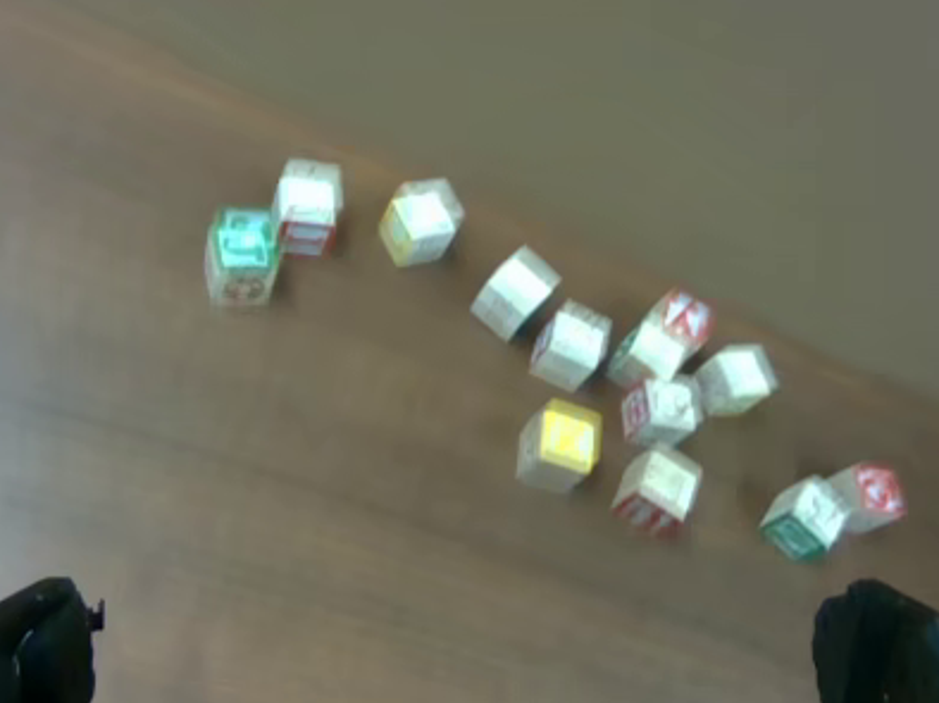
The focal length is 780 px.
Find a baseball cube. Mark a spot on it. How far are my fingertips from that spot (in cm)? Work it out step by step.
Where the fingertips would meet: pixel (462, 621), depth: about 9.5 cm
Baseball cube: pixel (561, 432), depth: about 39.5 cm
Ahead = object depth - fingertip depth = 39.5 - 9.5 = 30.0 cm
Right of the fingertips: about 4.7 cm
Down from the fingertips: about 1.0 cm
Straight-line distance = sqrt(ahead^2 + right^2 + down^2) = sqrt(30.0^2 + 4.7^2 + 1.0^2) = 30.4 cm
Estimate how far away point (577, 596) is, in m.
0.384
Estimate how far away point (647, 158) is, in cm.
45.2
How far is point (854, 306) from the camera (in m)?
0.516
